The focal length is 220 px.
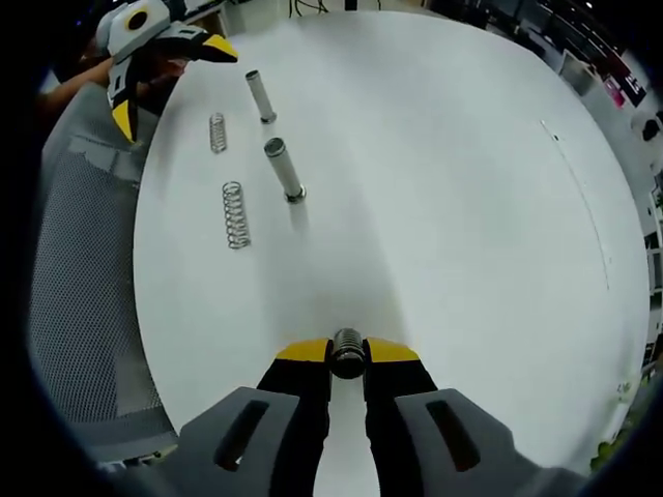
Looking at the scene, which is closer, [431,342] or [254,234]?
[431,342]

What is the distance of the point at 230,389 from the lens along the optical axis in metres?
0.12

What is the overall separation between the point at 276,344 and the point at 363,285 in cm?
7.0

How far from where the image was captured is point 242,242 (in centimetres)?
14.9

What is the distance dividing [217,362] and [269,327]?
2.15 inches

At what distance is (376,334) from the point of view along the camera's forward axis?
13.1 centimetres

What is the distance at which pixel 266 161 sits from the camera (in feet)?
0.55

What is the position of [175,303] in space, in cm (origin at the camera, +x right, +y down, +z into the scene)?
(-13.4, 4.7, 13.8)

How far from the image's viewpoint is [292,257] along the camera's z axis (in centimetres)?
14.6

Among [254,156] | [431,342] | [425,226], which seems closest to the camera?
[431,342]

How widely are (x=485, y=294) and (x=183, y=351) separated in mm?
237

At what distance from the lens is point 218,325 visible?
133mm

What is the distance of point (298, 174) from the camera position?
16.3 cm

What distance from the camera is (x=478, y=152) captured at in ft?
0.55

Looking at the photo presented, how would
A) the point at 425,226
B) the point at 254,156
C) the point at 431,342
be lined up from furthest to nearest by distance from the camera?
the point at 254,156, the point at 425,226, the point at 431,342

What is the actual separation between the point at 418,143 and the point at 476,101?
5.47 inches

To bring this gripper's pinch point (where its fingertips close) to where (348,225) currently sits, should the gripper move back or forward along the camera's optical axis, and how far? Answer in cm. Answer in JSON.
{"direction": "forward", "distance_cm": 2.5}

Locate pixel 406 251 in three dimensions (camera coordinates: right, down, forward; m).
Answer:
(0.045, 0.003, 0.145)

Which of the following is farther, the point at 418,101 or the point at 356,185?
the point at 418,101

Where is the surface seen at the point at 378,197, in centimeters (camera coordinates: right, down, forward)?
(2.8, -3.6, 15.6)

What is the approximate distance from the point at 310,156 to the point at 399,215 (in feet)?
0.28

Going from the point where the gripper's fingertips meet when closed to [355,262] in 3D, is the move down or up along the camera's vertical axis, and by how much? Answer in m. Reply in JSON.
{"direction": "up", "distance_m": 0.051}

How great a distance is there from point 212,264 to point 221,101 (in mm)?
206

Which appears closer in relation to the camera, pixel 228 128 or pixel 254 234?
pixel 254 234

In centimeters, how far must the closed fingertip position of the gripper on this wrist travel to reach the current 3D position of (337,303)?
2.8

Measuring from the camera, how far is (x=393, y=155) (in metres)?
0.17

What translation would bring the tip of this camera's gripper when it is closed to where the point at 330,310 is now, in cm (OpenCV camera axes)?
(-1.0, -2.1, 1.0)
